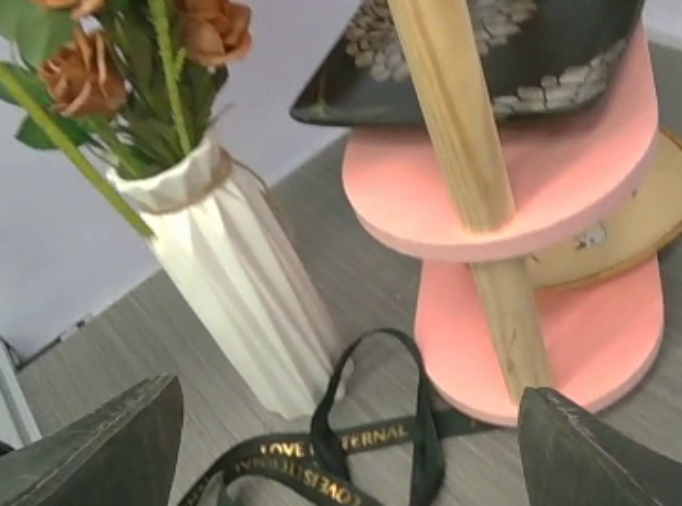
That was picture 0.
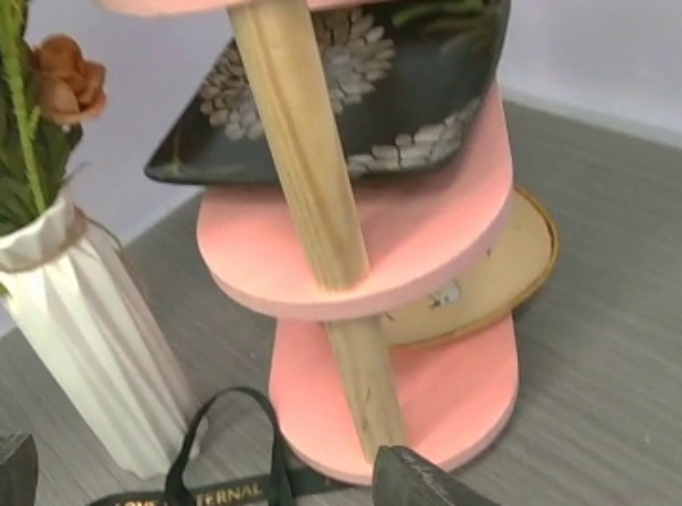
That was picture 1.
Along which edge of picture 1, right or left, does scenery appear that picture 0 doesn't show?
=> Right
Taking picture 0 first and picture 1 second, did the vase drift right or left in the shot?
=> Left
